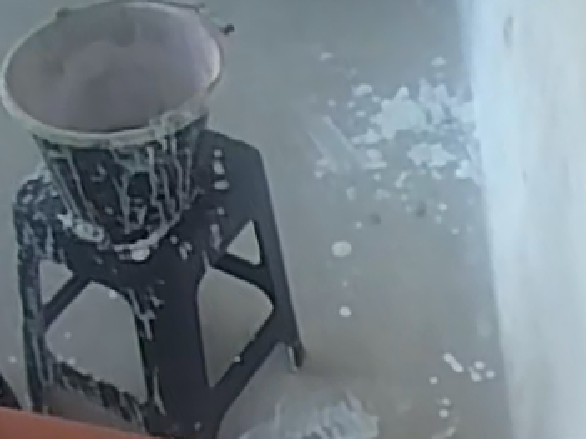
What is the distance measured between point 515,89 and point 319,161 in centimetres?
61.3

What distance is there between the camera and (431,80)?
234.0cm

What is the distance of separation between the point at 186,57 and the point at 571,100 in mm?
525

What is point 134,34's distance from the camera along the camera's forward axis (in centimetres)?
154.5

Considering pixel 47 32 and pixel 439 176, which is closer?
pixel 47 32

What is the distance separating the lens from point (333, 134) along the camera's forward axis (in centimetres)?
233.5

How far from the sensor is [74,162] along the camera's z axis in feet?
4.673

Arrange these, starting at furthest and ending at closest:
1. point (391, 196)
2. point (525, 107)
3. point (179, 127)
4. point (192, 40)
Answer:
point (391, 196) → point (525, 107) → point (192, 40) → point (179, 127)

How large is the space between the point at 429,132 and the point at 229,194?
0.824 meters

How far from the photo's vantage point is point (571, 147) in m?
1.593

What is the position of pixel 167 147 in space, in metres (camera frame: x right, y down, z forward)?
(-0.153, -0.088, 1.390)

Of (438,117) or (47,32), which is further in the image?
(438,117)

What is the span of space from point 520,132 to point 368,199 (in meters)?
0.523

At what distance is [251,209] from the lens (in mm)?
1604

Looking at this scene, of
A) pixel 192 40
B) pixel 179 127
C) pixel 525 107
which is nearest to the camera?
pixel 179 127

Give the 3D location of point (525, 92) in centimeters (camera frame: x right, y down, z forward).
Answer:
(33.9, -18.5, 170.1)

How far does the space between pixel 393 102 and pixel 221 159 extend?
0.880m

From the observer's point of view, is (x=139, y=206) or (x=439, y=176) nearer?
(x=139, y=206)

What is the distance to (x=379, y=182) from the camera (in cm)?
221.2

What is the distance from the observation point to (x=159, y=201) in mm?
1480

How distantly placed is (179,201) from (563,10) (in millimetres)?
584

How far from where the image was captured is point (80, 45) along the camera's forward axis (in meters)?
1.567

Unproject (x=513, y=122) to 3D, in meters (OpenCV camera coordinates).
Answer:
(0.328, -0.145, 1.736)
